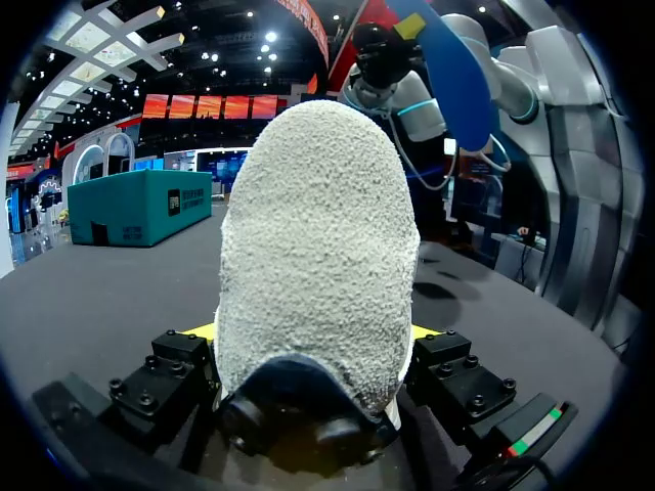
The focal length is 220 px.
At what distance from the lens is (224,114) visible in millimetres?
4532

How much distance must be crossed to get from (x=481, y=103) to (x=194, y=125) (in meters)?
6.207

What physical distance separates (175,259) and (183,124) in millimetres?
6108

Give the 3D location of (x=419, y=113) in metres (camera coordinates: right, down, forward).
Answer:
(0.232, -0.310, 0.402)

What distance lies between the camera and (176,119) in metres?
4.080

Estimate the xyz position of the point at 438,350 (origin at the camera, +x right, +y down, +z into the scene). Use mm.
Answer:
(42, 37, 62)

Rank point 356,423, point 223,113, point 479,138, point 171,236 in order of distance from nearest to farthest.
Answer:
point 356,423
point 479,138
point 171,236
point 223,113

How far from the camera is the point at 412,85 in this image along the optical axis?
363mm

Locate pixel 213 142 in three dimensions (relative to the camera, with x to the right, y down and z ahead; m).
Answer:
(-2.775, -2.650, 4.681)

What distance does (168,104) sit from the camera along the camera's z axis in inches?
150.54

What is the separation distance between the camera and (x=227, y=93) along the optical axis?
4.316m

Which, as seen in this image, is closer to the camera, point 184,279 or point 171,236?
point 184,279

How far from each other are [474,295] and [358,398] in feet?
0.805

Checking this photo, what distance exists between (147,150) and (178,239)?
625.2 centimetres

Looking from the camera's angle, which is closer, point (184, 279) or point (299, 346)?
point (299, 346)

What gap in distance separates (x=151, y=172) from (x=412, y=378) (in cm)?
43.5

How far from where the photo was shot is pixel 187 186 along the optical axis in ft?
1.460

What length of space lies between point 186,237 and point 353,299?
431 millimetres

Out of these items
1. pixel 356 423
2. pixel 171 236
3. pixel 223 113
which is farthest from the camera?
pixel 223 113

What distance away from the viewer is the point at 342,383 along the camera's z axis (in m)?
0.048

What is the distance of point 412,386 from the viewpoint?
0.069 m

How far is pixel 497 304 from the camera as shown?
0.614 feet

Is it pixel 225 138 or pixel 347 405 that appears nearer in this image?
pixel 347 405
